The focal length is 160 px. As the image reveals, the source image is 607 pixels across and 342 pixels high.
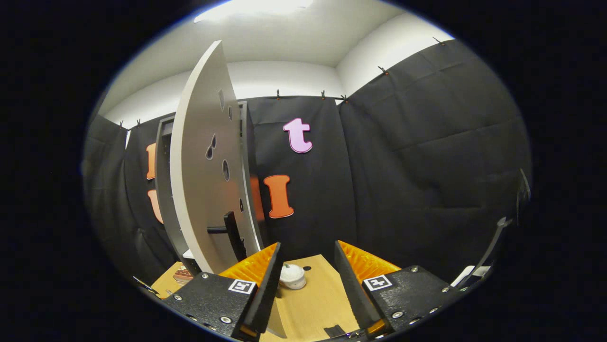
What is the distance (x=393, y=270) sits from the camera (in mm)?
70

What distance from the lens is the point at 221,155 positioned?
0.232 m

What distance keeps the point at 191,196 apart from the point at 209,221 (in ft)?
0.156

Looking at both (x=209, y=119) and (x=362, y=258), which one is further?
(x=209, y=119)

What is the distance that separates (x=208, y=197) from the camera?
0.157 metres

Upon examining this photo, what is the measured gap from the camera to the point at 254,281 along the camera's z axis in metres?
0.074

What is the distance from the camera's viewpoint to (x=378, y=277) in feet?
0.208

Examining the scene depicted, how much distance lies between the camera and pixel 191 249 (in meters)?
0.096

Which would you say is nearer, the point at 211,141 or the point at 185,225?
the point at 185,225

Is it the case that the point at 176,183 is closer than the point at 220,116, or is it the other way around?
the point at 176,183

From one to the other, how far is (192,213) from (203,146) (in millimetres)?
94

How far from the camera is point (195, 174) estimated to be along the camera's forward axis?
12.7 centimetres

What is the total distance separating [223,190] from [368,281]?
0.240m

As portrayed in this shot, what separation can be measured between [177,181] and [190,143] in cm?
4.7

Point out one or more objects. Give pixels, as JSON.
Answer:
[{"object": "small white lidded container", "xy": [291, 277]}, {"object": "wooden table", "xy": [316, 304]}]

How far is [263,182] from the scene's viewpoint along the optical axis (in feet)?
2.353

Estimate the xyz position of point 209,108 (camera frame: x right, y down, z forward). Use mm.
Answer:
(-133, -105, 164)

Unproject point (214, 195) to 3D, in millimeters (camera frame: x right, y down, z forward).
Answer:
(-122, 32, 179)
